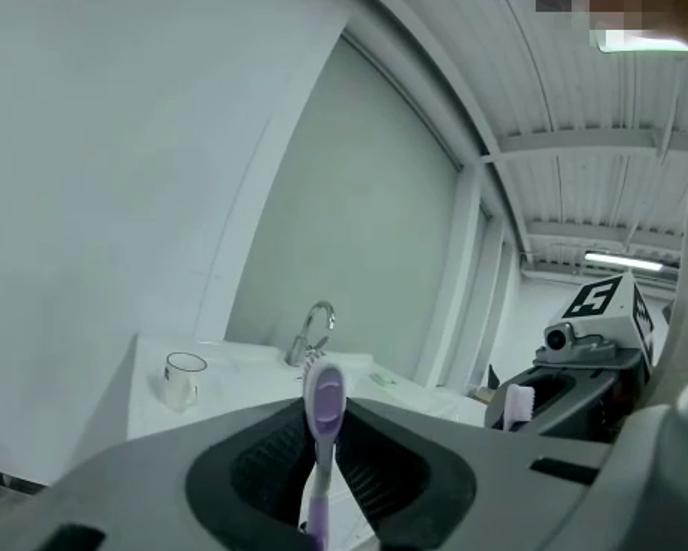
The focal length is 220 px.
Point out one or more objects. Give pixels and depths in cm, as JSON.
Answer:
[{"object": "purple toothbrush", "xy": [321, 424], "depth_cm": 8.6}]

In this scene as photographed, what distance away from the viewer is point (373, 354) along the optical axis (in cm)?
136.5

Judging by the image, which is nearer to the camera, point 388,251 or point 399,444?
point 399,444

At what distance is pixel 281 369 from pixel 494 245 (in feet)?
9.484

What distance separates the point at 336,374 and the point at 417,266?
1610 millimetres

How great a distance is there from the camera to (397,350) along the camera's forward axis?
153.9cm

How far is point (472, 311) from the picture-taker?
2.469m

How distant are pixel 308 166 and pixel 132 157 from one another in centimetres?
70.0

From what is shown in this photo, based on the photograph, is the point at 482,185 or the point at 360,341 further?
the point at 482,185

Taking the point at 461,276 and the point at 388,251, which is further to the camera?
the point at 461,276

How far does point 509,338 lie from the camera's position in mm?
3750

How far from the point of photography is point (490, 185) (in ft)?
7.261

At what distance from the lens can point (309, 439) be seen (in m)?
0.086

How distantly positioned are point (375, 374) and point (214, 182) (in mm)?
967

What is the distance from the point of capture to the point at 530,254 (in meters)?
3.623

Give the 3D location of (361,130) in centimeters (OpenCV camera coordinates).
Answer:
(11.2, -82.1, 116.8)

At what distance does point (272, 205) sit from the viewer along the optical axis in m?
0.872

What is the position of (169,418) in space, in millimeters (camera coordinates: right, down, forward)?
(-295, 245, 277)
